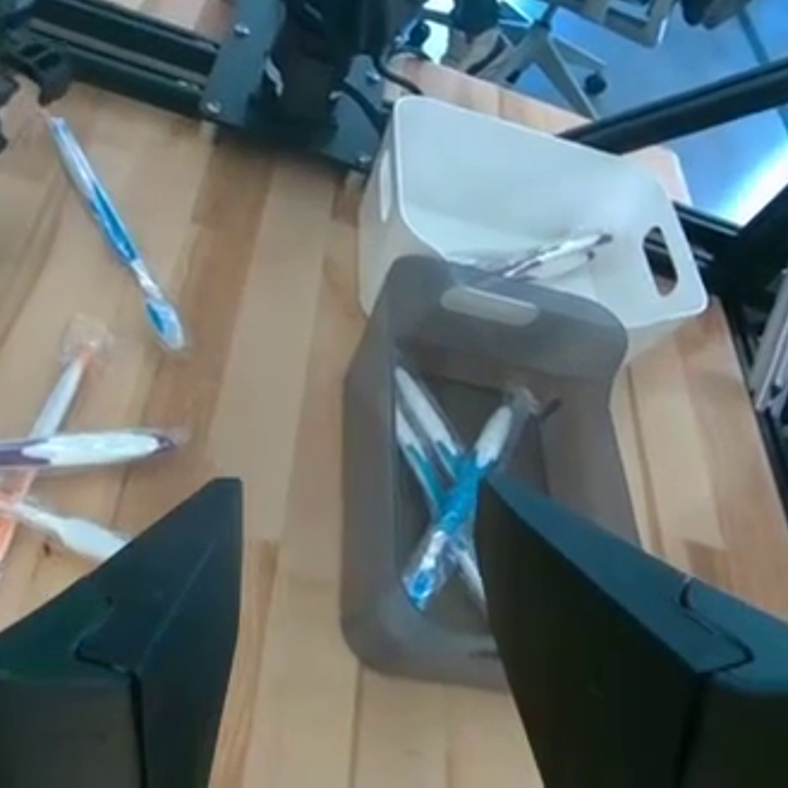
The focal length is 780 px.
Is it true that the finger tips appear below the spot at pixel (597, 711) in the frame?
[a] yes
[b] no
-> b
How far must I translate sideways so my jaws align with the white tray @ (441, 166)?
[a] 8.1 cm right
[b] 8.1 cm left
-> a
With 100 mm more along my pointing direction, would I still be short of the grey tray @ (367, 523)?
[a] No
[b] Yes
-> b
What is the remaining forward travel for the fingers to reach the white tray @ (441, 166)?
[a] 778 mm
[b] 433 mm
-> b
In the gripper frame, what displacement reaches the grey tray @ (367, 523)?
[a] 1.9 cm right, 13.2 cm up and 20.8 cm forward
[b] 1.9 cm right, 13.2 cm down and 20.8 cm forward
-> b
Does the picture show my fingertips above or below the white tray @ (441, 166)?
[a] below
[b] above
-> a
